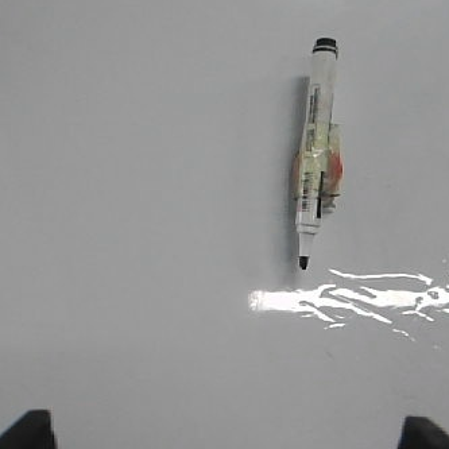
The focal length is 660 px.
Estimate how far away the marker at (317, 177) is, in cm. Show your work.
Physical span ≈ 13.3 cm
Opposite edges: (308, 262), (332, 40)
Span in pixels = sqrt((332 - 308)^2 + (262 - 40)^2) = 223 px
Distance = focal length * physical span / span in pixels = 660 * 13.3 / 223 = 39.4 cm
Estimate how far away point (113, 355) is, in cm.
39.8
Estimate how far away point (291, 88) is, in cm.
41.8
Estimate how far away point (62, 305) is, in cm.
40.1
